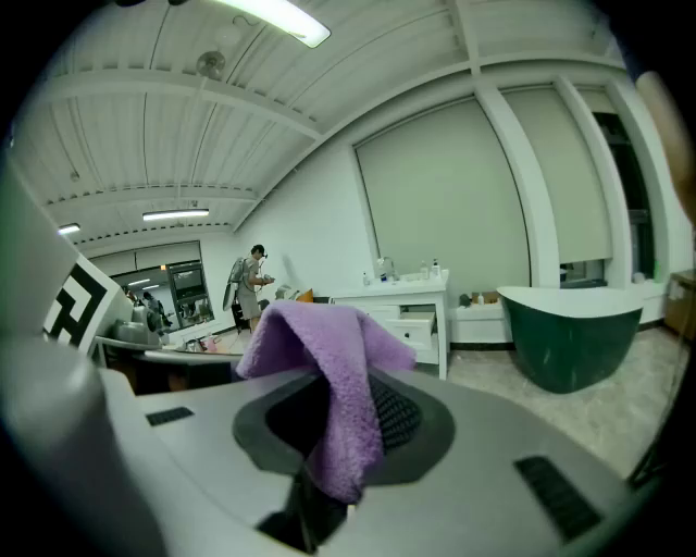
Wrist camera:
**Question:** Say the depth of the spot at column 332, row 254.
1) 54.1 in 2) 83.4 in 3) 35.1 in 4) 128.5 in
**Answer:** 2)

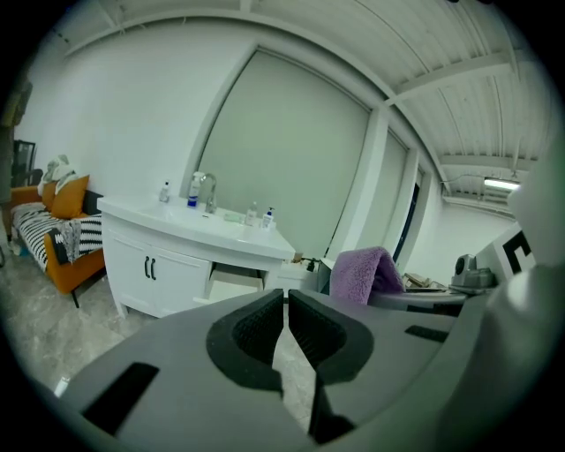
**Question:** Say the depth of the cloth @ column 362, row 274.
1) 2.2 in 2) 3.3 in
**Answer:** 2)

